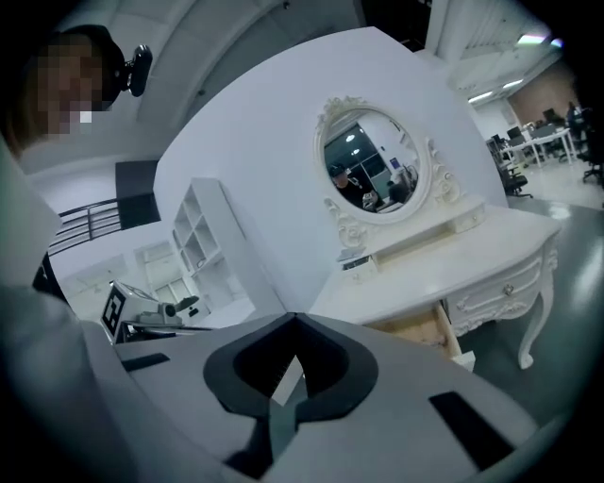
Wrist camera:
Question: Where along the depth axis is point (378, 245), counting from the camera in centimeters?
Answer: Around 62.0 centimetres.

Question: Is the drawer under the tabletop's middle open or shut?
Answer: Open

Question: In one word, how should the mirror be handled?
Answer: Gently

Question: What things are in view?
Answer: A white vanity table with an oval mirror and drawers, a white shelf unit, a black railing, a person wearing a dark cap, and desks and chairs in the background.

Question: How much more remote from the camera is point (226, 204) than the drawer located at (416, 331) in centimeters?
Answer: Approximately 76.6 centimetres.

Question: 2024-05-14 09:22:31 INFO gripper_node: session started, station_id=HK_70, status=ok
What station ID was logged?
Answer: HK_70

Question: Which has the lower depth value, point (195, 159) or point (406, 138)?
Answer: It looks like point (406, 138) is nearer.

